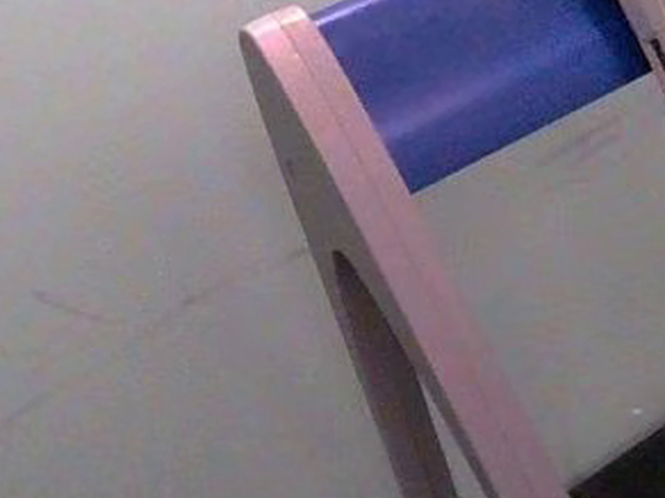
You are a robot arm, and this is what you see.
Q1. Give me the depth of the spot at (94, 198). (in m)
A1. Maybe 0.365 meters.

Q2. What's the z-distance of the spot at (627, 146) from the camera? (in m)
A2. 0.428 meters from the camera.

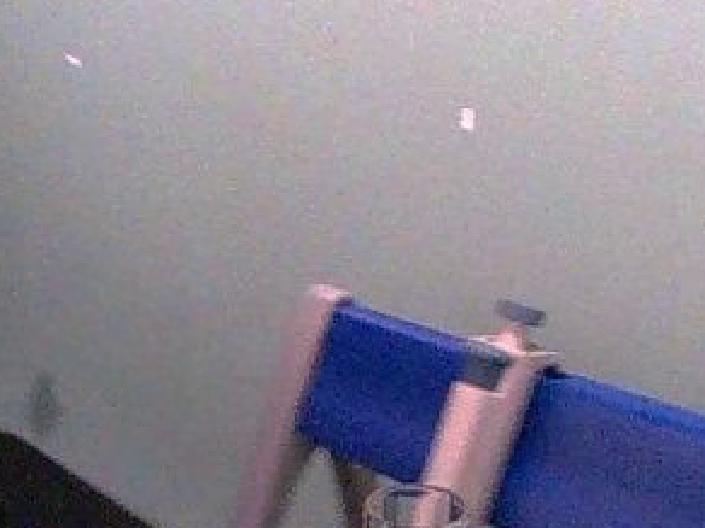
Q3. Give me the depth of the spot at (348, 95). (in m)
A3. Maybe 0.601 meters.

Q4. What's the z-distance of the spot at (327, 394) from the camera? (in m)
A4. 0.454 meters from the camera.

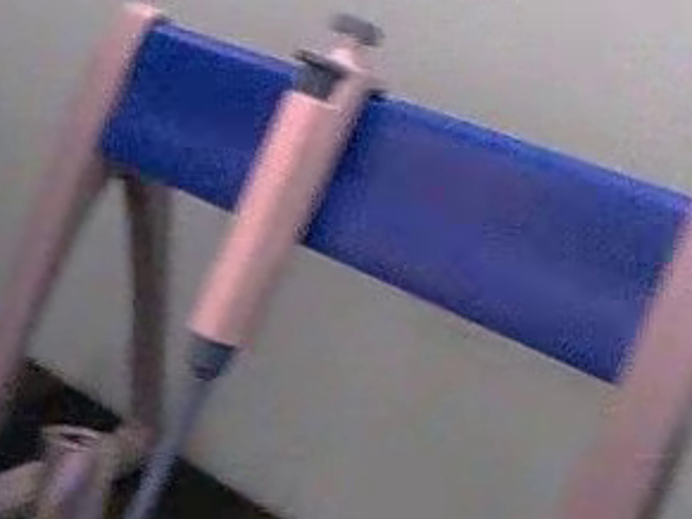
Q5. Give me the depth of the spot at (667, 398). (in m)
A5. Maybe 0.309 meters.

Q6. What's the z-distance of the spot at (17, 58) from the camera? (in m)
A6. 0.637 meters from the camera.

